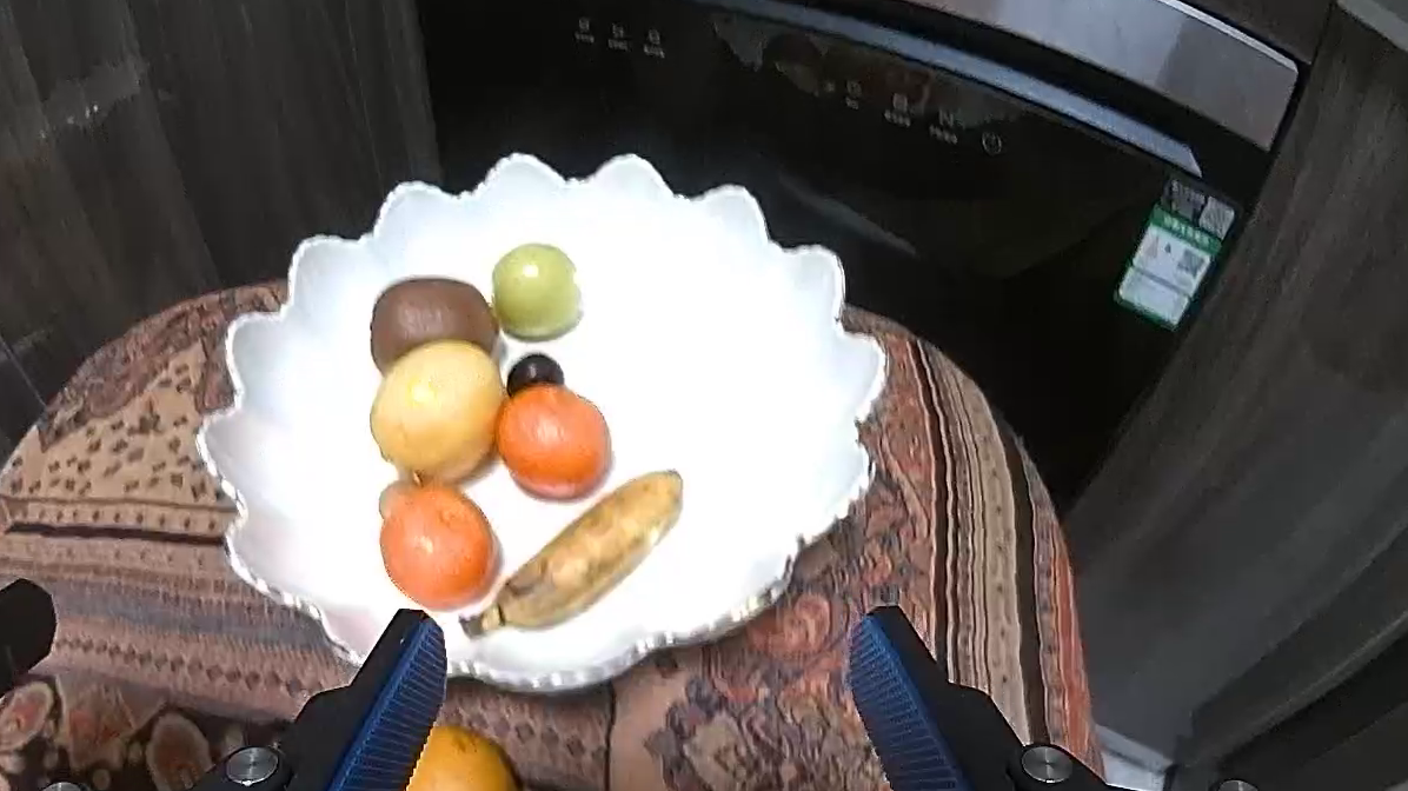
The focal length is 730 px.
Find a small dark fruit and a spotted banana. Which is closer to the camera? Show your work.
Small dark fruit: at (533, 372), depth ≈ 32.8 cm
Spotted banana: at (588, 553), depth ≈ 26.6 cm
Comparison: 26.6 < 32.8
Closer to the camera: spotted banana
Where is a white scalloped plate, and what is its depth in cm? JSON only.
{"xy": [731, 346], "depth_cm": 35.1}
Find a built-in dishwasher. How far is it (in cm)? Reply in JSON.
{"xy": [871, 145], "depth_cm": 38.8}
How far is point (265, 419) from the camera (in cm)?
29.3
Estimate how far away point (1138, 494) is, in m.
0.423
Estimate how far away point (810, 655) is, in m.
0.272
